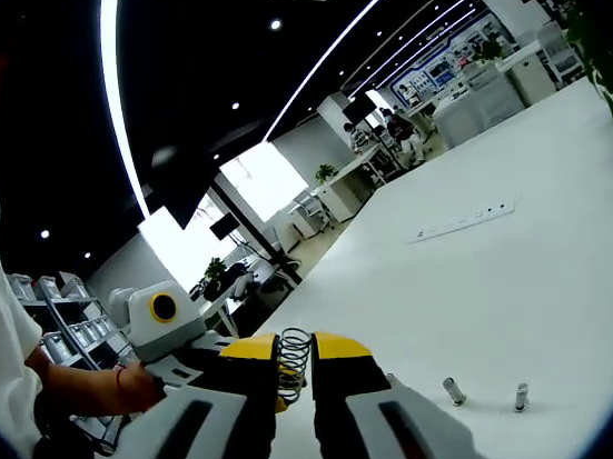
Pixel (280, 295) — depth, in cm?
Approx. 287.8 cm.
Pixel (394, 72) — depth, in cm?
Approx. 514.5 cm.
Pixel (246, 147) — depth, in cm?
Approx. 527.2 cm.
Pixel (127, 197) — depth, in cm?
Approx. 317.7 cm.
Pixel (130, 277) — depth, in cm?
Approx. 352.5 cm.
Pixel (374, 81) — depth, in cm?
Approx. 535.2 cm.
